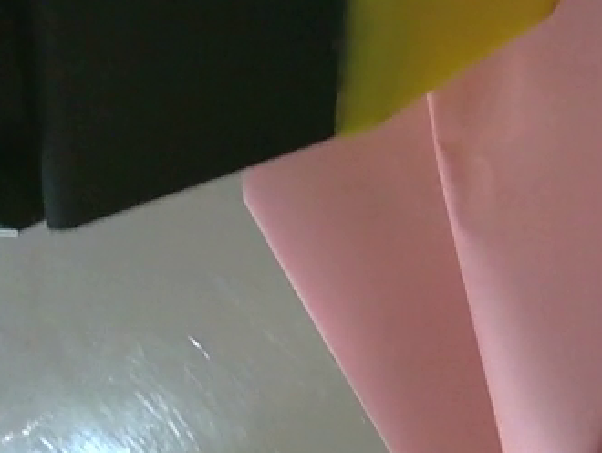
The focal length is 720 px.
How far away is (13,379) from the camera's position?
26.5 centimetres

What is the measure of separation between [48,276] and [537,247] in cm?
16.5

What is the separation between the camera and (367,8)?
2.89 inches

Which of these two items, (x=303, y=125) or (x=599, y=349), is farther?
(x=599, y=349)

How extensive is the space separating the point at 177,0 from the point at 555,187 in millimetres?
75

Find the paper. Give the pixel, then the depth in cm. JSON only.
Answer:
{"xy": [575, 280], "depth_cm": 12.0}

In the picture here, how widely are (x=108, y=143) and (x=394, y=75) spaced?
0.100 ft

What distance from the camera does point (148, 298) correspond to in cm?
19.8

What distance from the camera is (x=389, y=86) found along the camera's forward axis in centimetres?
7.8

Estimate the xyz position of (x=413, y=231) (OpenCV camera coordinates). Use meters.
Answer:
(0.021, 0.001, 0.139)

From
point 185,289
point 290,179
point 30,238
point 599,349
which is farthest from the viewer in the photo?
point 30,238

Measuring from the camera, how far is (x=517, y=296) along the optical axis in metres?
0.127

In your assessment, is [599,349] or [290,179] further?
[290,179]

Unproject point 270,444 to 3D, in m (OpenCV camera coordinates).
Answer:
(-0.007, 0.054, 0.174)

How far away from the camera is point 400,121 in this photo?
137 millimetres

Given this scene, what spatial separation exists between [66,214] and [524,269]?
81 mm

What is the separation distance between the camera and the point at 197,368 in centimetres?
18.9

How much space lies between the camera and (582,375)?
0.121 m
